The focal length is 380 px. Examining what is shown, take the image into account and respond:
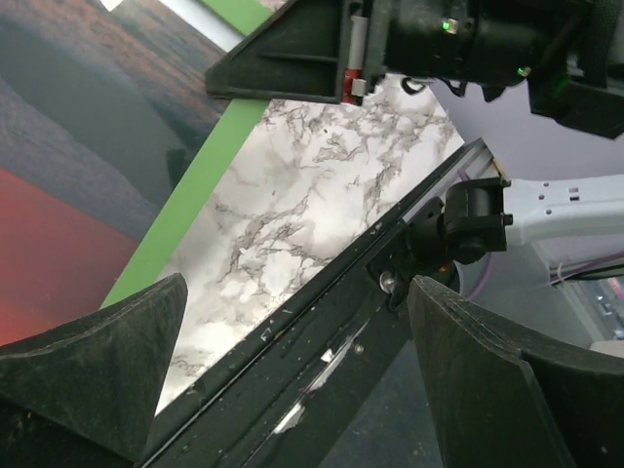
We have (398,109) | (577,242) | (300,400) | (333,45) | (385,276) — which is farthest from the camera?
(577,242)

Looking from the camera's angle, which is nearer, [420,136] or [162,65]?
[162,65]

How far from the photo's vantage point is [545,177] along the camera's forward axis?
2.258ft

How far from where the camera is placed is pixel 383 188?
553 millimetres

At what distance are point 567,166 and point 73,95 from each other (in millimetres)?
723

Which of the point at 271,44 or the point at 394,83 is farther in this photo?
the point at 394,83

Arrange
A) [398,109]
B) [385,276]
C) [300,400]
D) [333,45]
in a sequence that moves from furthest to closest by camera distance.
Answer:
[398,109] > [385,276] > [300,400] > [333,45]

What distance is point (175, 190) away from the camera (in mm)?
231

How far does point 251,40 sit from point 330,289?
12.09 inches

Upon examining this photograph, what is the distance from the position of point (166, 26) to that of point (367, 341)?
0.376 metres

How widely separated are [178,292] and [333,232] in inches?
13.74

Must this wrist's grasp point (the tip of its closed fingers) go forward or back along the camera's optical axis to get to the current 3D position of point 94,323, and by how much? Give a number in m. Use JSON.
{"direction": "back", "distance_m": 0.053}

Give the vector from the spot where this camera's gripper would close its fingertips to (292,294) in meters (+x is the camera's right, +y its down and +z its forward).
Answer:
(-0.018, 0.044, 0.278)

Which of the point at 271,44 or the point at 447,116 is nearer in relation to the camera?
the point at 271,44

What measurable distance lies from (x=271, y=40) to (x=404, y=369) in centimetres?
40.8

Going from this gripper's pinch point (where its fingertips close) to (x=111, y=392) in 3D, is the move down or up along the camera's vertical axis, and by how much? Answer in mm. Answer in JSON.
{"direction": "down", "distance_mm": 19}

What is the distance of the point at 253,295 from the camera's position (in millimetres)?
402

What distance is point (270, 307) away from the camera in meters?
0.409

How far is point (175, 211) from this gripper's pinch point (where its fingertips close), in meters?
0.117

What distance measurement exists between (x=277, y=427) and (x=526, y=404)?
352 millimetres

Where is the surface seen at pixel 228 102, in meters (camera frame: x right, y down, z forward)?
(-0.053, -0.084, 0.235)

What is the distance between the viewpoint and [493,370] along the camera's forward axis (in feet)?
0.262

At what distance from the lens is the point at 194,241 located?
38.5cm

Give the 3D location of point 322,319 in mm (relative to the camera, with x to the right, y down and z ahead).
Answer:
(9, 93, 440)

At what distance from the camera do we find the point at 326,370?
1.385 feet

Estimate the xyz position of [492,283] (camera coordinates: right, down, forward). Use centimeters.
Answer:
(29.3, 7.3, 62.4)

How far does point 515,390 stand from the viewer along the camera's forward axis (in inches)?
2.83
